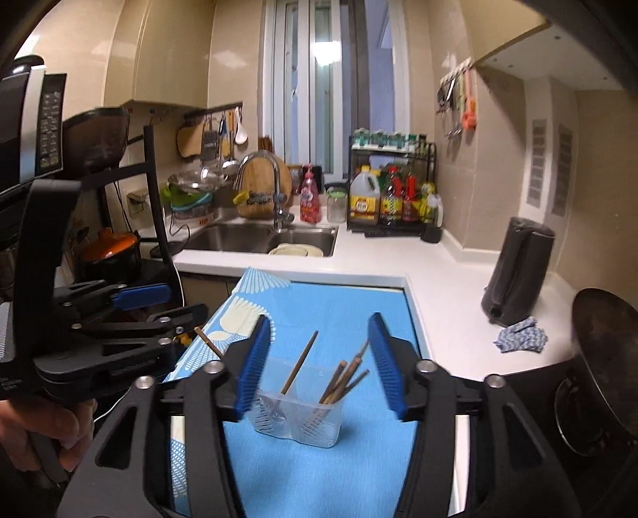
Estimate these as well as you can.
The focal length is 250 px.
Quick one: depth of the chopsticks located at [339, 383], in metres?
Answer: About 0.221 m
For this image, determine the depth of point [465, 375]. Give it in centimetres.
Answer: About 35.2 cm
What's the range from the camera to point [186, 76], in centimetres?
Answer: About 81.3 cm
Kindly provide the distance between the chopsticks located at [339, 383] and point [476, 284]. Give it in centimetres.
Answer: About 62.4 cm
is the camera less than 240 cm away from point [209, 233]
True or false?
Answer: True
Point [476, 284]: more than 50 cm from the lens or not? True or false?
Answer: True
